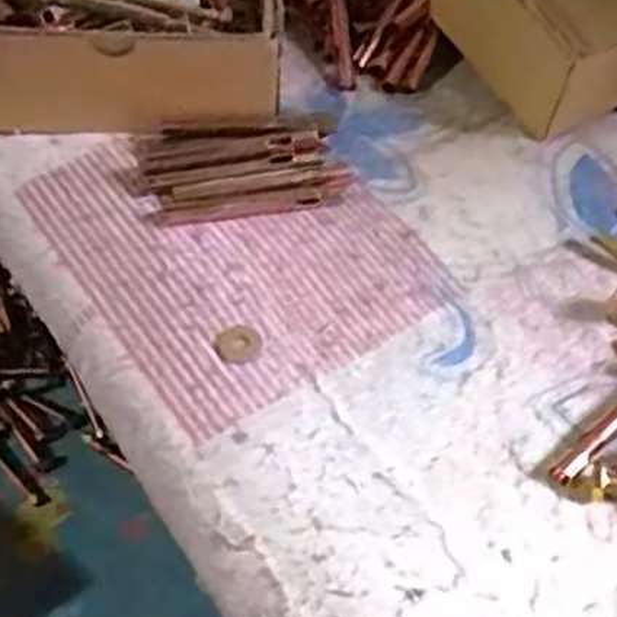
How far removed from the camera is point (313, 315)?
45.9cm

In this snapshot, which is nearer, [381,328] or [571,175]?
[381,328]

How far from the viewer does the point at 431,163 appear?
534mm

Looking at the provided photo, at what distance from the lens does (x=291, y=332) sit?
17.75 inches

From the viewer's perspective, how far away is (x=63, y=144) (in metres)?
0.527

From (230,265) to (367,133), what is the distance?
0.145 m

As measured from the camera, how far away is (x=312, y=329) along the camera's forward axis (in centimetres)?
45.4

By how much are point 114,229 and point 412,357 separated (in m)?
0.176

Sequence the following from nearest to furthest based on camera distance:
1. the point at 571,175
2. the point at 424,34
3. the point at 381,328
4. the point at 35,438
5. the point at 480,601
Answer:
1. the point at 480,601
2. the point at 381,328
3. the point at 571,175
4. the point at 424,34
5. the point at 35,438

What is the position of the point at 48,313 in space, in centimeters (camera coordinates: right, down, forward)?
(-13.7, 0.3, 47.2)

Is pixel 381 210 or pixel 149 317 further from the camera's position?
pixel 381 210

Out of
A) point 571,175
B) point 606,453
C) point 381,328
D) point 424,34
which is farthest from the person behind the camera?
point 424,34

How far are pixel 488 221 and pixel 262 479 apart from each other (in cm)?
20.6

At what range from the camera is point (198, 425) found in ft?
1.357

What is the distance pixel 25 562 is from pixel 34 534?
2.9cm

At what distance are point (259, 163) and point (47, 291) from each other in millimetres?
137

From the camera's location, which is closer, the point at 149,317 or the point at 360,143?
the point at 149,317

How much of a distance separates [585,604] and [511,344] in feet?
0.466

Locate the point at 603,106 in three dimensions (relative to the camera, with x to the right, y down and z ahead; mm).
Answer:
(189, -129, 563)

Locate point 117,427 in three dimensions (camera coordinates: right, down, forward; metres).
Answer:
(-0.092, 0.057, 0.426)

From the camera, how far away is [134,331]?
0.447 metres

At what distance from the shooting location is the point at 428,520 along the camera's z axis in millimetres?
389

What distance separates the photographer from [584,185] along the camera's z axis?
53.1 cm
